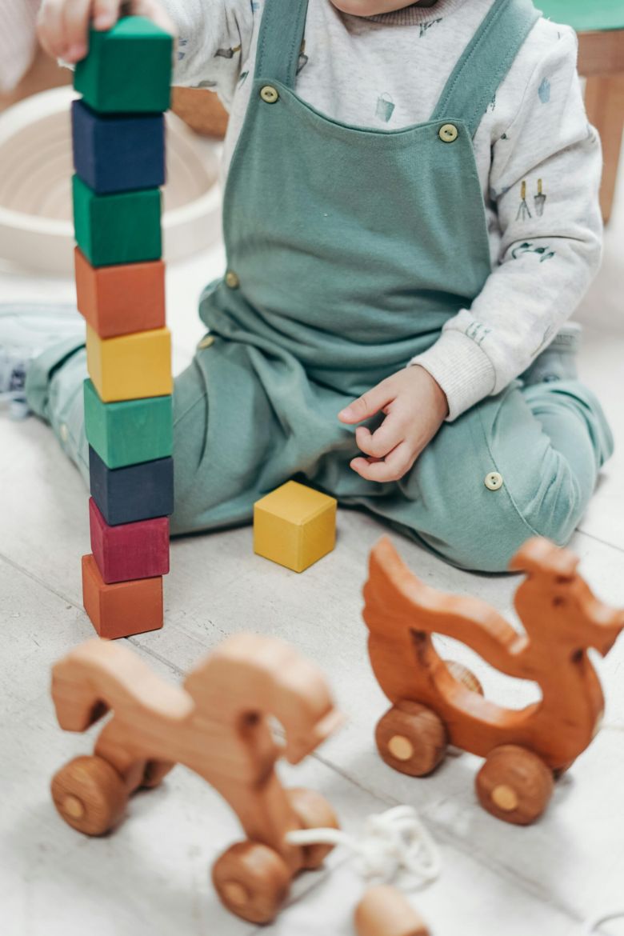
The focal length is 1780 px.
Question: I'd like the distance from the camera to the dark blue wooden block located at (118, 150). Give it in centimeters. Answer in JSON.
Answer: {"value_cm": 90}

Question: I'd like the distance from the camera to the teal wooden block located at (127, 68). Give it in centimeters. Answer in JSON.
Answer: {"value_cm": 88}

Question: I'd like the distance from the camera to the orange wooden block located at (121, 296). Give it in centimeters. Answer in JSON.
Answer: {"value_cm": 94}

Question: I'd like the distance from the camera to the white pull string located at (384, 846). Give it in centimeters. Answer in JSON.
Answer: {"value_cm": 88}

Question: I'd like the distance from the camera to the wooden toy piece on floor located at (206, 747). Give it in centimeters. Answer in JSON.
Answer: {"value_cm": 85}

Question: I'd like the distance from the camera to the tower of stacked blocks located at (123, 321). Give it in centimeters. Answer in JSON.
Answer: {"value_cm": 95}

